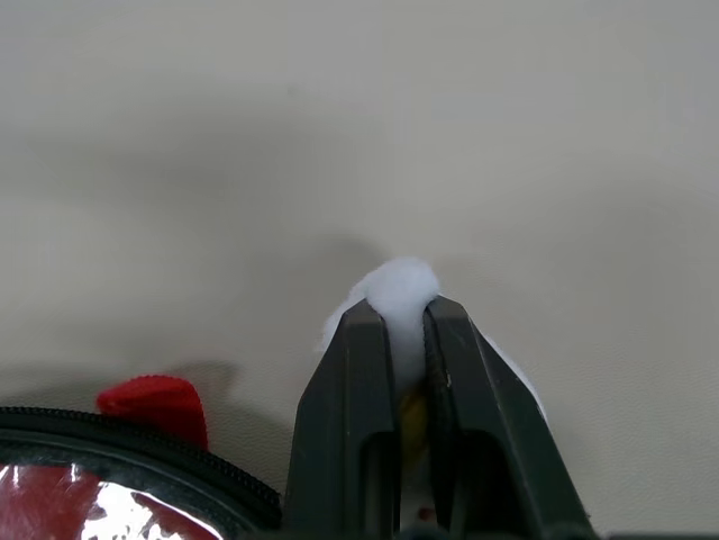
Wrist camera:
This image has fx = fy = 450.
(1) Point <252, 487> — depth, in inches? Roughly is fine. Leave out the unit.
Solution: 4
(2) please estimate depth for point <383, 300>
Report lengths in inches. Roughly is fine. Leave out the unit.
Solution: 3
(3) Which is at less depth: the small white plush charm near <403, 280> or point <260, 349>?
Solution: small white plush charm near <403, 280>
